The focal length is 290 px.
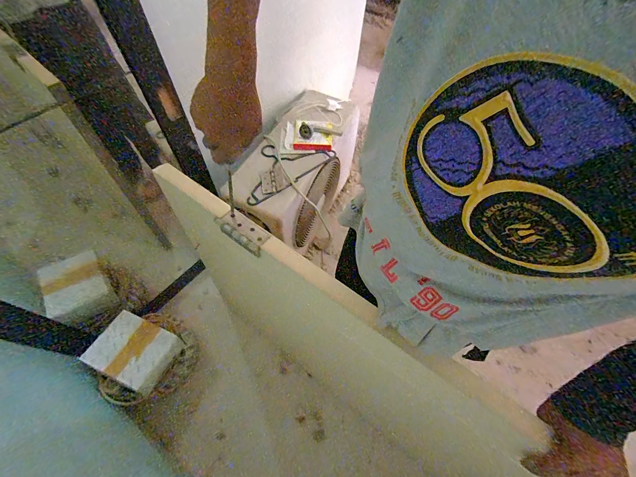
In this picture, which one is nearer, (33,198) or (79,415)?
(79,415)

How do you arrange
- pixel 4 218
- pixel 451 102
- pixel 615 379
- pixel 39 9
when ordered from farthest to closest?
pixel 4 218 → pixel 39 9 → pixel 615 379 → pixel 451 102

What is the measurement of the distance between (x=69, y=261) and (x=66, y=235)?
0.099m

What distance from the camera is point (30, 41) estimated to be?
84.5 cm

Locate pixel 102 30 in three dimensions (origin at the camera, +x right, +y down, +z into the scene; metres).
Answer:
(-0.654, -0.630, 0.874)

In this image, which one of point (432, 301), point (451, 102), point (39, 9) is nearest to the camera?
point (451, 102)

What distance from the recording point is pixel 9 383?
0.817 m

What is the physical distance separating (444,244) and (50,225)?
54.95 inches

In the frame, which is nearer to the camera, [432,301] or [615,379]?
[432,301]

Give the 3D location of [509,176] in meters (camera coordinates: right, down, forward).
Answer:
(0.123, -0.040, 0.184)

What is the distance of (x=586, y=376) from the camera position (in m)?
0.393

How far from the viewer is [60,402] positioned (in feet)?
2.859

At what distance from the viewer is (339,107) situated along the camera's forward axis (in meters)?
1.133

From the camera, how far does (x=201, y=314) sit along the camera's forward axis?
1.181 meters

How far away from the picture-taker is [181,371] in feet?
3.554

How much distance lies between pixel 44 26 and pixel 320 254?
117.8 cm

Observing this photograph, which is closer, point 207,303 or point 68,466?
point 68,466

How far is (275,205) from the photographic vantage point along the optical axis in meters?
0.949

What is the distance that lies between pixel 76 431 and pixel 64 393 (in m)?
0.118

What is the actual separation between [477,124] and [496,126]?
0.014 m

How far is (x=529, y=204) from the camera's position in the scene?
0.603ft

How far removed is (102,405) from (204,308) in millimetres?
429

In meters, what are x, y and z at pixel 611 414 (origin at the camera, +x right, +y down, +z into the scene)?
(0.374, 0.224, 0.368)
